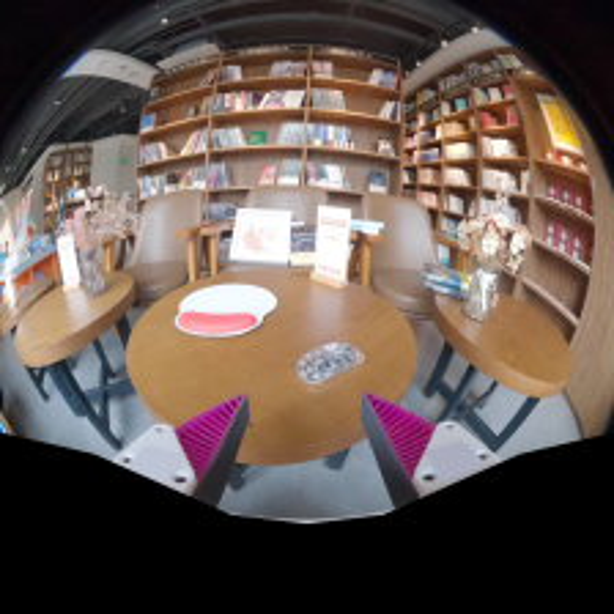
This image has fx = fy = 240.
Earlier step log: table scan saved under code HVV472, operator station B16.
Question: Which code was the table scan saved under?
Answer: The table scan was saved under code HVV472.

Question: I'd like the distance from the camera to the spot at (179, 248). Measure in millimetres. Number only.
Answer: 1216

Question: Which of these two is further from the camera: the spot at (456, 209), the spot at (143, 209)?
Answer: spot at (456, 209)

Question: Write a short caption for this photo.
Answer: A gripper with magenta-lined fingers reaches towards a round wooden table in a book-lined seating area.

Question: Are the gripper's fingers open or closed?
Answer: The gripper's fingers are open, with a wide gap between them.

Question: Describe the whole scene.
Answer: Round wooden tables and padded chairs stand in front of tall wooden bookshelves in what looks like a bookshop or library. The middle table holds a white and red pad, a patterned oval item and some upright signs, while the side tables have vases of dried flowers. Two gripper fingers with magenta inner surfaces come in from the bottom.

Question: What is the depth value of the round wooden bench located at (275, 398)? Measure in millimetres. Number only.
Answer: 309

